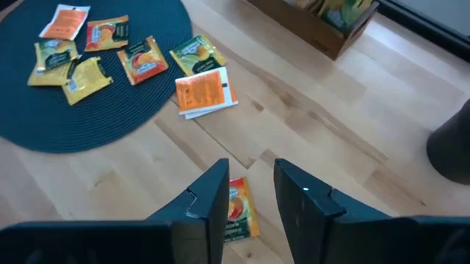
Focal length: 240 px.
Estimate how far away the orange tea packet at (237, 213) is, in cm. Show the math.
Real size ≈ 7.5 cm
Opposite edges: (232, 179), (242, 238)
Size in pixels = sqrt((242 - 232)^2 + (238 - 179)^2) = 60 px
Depth = focal length * real size / size in pixels = 240 * 7.5 / 60 = 30.0 cm
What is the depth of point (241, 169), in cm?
33.4
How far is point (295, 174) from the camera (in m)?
0.088
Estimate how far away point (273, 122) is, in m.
0.355
